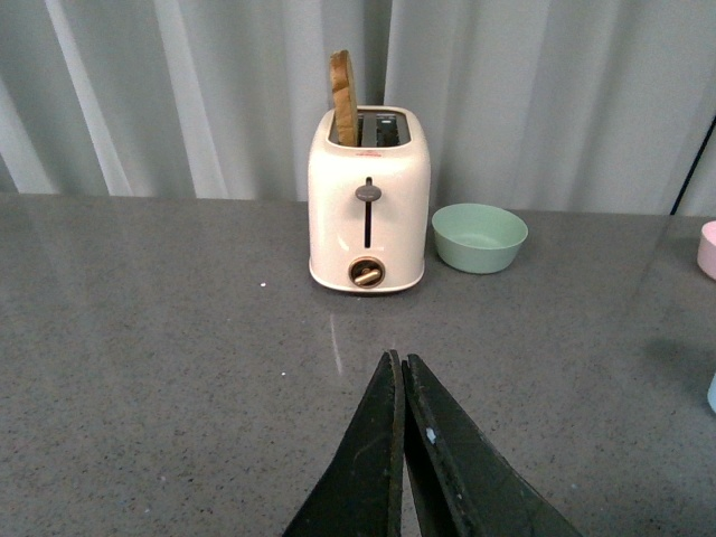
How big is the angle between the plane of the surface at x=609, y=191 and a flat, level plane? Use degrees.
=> Approximately 87 degrees.
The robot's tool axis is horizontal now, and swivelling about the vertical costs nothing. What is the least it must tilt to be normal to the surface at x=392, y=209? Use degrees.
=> Approximately 1 degree.
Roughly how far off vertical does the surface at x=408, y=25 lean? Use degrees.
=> Approximately 5 degrees.
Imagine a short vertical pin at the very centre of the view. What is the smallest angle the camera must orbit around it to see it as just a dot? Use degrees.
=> Approximately 58 degrees.
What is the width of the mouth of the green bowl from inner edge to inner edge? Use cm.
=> Approximately 11.9cm.
